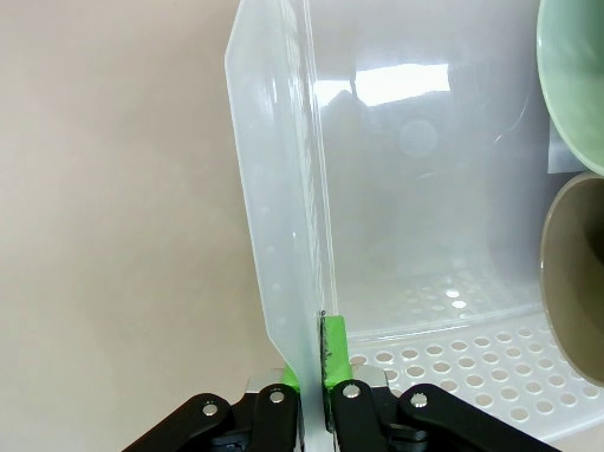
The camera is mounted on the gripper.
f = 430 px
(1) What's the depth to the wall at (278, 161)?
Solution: ~92 mm
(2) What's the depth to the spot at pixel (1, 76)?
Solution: ~189 mm
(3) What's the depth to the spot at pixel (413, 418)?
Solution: ~91 mm
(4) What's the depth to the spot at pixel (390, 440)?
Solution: ~92 mm
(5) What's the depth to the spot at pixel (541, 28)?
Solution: ~135 mm
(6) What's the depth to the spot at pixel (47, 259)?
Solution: ~229 mm
